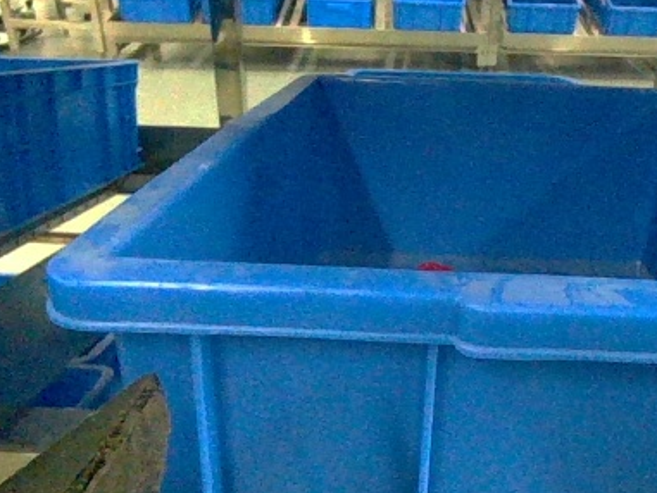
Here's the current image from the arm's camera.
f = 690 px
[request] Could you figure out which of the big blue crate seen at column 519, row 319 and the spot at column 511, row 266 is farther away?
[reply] the spot at column 511, row 266
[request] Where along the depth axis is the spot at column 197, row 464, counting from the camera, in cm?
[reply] 22cm
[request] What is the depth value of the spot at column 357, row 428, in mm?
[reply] 206mm
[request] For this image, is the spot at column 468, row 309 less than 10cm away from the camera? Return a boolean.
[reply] false
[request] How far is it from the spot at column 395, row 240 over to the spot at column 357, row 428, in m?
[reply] 0.47m
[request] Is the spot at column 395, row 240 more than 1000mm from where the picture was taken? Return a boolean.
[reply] false
